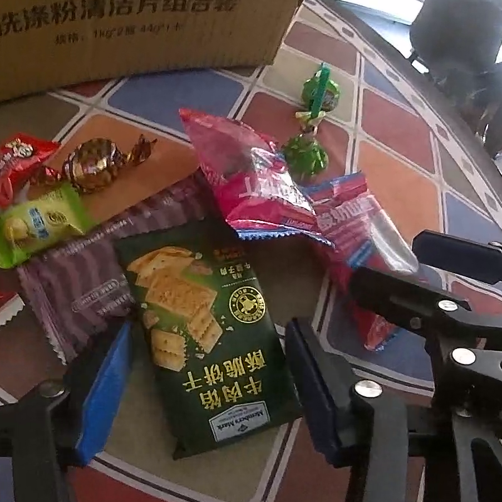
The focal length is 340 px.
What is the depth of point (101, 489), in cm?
9.4
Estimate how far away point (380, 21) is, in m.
2.271
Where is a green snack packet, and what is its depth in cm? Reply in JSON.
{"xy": [218, 359], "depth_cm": 11.1}
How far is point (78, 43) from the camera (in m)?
0.156
